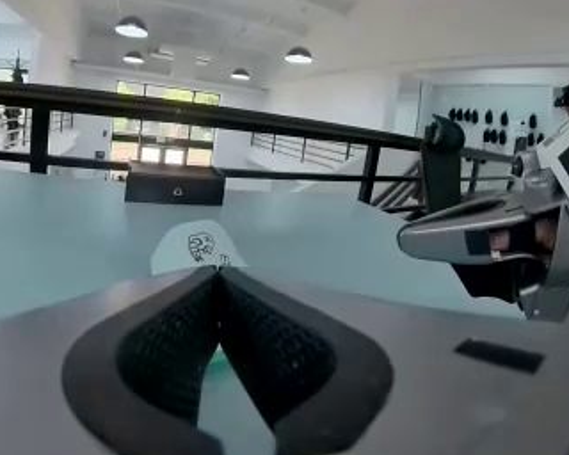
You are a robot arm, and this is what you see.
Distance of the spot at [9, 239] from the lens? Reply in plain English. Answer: Approximately 0.297 m.
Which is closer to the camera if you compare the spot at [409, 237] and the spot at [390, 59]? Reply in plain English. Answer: Should be the spot at [409, 237].
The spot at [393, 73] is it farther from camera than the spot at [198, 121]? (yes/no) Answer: Yes
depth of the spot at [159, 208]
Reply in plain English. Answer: Somewhere near 0.570 m.
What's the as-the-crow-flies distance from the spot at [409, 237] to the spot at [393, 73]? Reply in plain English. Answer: approx 5.506 m
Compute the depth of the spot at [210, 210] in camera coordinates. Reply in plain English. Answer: I'd say 0.638 m.
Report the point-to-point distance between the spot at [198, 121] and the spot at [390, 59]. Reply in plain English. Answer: Straight line: 5.098 m.
